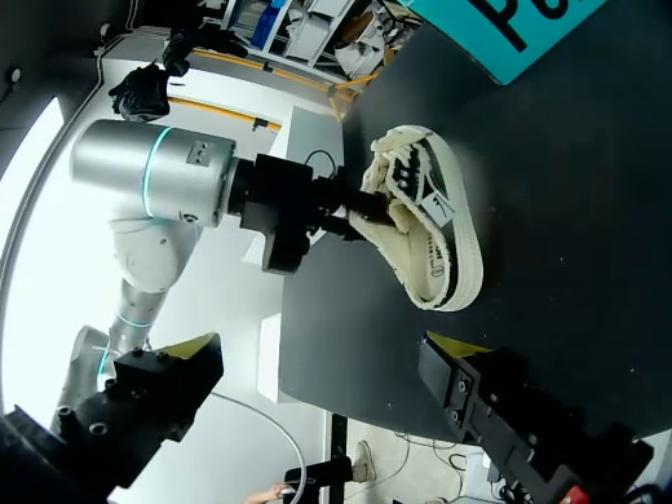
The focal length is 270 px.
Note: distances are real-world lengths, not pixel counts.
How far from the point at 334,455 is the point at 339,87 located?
9.408 ft

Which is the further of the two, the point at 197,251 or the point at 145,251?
the point at 197,251

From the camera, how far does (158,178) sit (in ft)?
0.661

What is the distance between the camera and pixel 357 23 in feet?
5.851

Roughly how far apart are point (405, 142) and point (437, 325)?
0.216 m

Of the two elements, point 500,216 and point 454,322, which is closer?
point 500,216

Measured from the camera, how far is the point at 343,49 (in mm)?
1990

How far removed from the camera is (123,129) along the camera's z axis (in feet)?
0.612

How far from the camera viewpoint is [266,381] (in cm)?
132.5

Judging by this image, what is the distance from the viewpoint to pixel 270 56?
73.91 inches

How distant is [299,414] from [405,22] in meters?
2.550

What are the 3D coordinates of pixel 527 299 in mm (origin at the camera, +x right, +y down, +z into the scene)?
(172, 43, 197)

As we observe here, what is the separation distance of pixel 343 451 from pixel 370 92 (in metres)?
2.157

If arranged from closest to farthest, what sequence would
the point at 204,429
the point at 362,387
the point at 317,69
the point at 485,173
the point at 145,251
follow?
the point at 145,251 → the point at 485,173 → the point at 362,387 → the point at 204,429 → the point at 317,69

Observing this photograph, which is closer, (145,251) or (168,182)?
(168,182)

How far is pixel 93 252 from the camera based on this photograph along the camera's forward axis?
119.2 centimetres

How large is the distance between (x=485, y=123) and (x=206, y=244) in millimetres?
1664

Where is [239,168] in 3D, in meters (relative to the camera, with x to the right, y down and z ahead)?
(-0.092, -0.080, 0.242)

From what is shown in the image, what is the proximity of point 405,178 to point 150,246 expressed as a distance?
10.76 inches

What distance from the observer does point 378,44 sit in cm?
174.2

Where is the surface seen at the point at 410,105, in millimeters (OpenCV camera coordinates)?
(131, -251, 408)

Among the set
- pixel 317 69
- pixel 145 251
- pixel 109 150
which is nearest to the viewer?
pixel 109 150

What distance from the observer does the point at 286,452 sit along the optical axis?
143.1 centimetres
